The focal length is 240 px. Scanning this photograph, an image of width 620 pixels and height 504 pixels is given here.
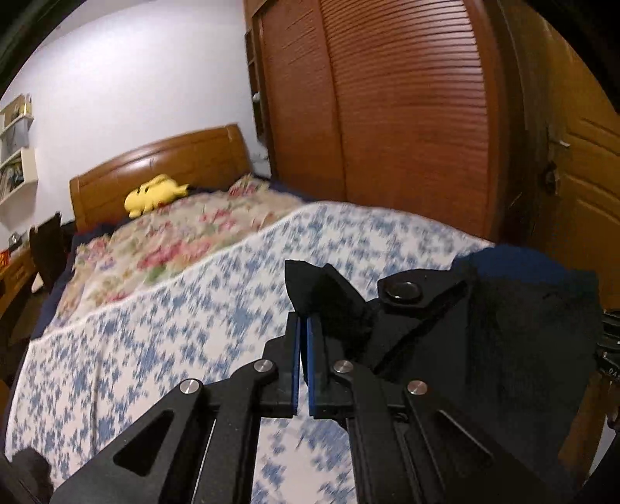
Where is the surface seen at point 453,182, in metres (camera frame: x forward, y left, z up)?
(0.618, -0.469, 0.251)

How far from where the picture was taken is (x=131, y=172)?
4.311 ft

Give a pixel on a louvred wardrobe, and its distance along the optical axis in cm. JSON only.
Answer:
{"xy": [388, 116], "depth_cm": 71.0}

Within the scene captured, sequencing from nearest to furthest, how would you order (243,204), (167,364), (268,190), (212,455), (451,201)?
(212,455) → (167,364) → (451,201) → (243,204) → (268,190)

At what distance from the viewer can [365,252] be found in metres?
0.584

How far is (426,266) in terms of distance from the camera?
499 mm

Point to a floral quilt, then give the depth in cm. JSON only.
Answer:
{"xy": [174, 237], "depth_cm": 100.0}

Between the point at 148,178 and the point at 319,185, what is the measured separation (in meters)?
1.229

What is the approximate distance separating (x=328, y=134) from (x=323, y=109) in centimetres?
12.8

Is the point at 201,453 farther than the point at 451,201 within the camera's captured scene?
No

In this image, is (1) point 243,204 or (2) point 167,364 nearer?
(2) point 167,364

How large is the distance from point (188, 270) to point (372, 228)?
55.7cm

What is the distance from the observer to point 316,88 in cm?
93.3

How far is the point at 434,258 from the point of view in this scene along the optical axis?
51.3cm

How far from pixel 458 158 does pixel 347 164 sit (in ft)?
1.737

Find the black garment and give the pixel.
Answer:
(310, 287)

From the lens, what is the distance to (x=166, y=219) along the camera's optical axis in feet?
3.964

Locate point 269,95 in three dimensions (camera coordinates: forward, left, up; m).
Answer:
(1.320, 0.230, 1.117)

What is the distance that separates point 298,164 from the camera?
134.6 centimetres

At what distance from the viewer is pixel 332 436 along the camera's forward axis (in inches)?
9.52
